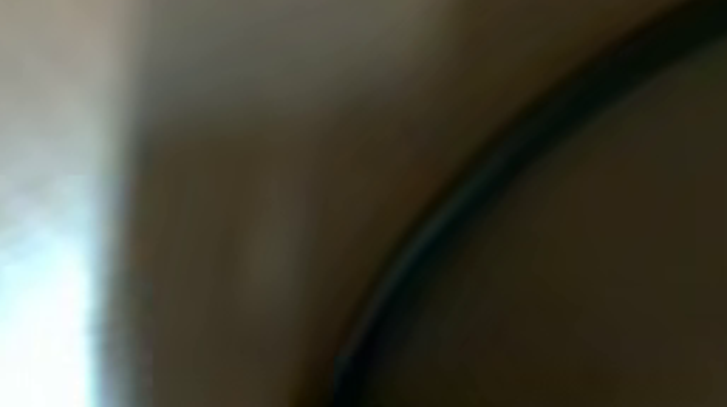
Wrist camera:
Q1. What's the camera depth reading for point 400,125?
[A] 10 centimeters [B] 35 centimeters [C] 18 centimeters
A1. A

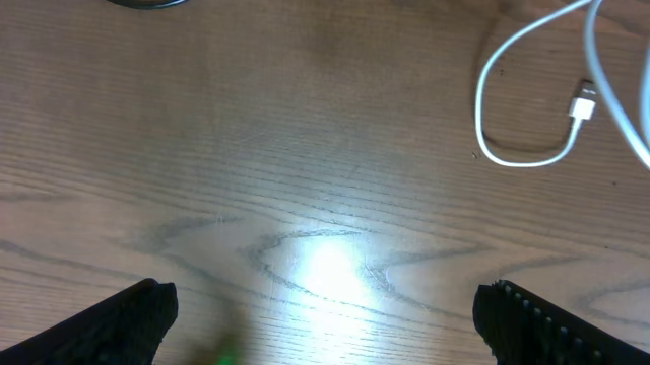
Q2. What's the camera depth reading for point 15,201?
[A] 29 centimeters [B] 15 centimeters
A2. A

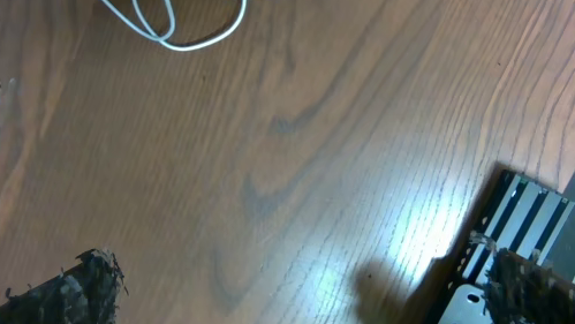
Q3. What's the camera depth reading for point 171,211?
[A] 59 centimeters [B] 34 centimeters [C] 20 centimeters [D] 101 centimeters
A3. B

